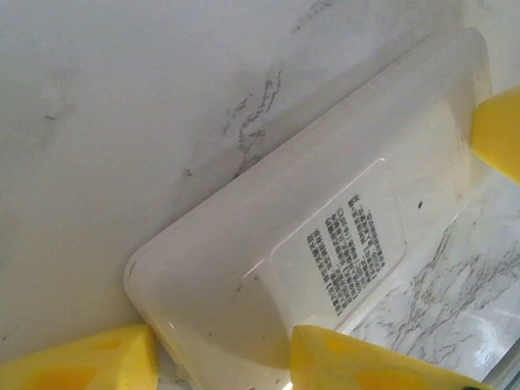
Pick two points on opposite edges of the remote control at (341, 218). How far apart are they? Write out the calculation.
Physical span ≈ 4.6 cm
Edges: (287, 143), (390, 285)
Span in pixels = sqrt((390 - 287)^2 + (285 - 143)^2) = 175 px
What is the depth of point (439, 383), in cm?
6.5
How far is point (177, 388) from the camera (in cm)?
9.9
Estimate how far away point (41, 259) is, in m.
0.077
